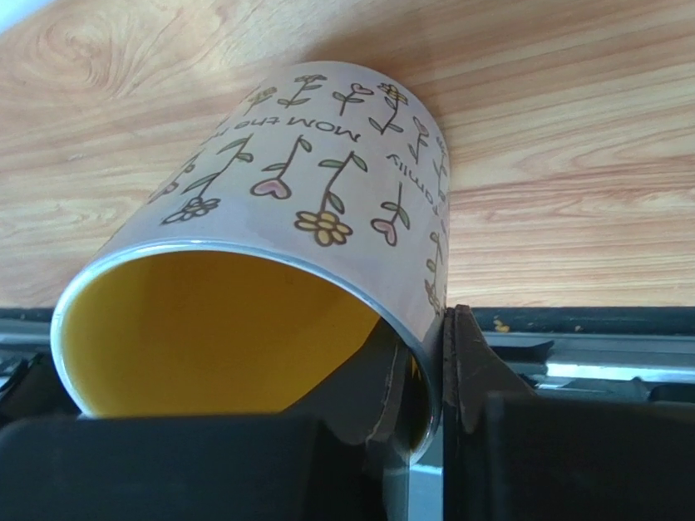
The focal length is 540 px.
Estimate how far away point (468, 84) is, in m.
0.189
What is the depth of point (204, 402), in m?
0.152
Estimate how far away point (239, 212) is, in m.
0.108
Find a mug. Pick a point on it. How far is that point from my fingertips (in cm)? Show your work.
Where the fingertips would meet: pixel (421, 313), depth ≈ 14.9 cm
Mug: pixel (281, 250), depth ≈ 10.1 cm
Ahead = object depth - fingertip depth = 10.1 - 14.9 = -4.8 cm
Right of the fingertips ≈ -2.6 cm
Down from the fingertips ≈ -1.7 cm
Straight-line distance = sqrt(ahead^2 + right^2 + down^2) = sqrt((-4.8)^2 + (-2.6)^2 + (-1.7)^2) = 5.7 cm
